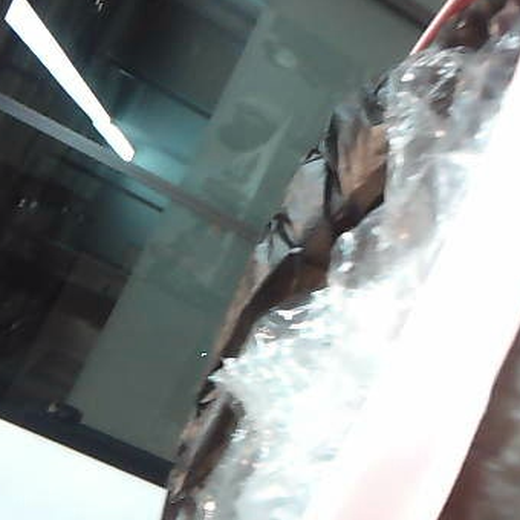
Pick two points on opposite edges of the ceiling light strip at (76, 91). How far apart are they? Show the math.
Actual size ≈ 73.0 cm
Opposite edges: (11, 3), (129, 161)
Size in the image = √((129 − 11)² + (161 − 3)²) = 197 px
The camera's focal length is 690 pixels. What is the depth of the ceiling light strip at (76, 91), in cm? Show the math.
Distance = focal length × actual size / size in the image = 690 × 73.0 / 197 = 255.7 cm
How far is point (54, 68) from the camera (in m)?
2.708
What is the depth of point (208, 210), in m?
2.784
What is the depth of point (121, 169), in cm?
271.6
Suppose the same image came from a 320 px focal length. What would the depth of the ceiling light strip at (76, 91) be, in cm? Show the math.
Distance = focal length × actual size / size in the image = 320 × 73.0 / 197 = 118.6 cm
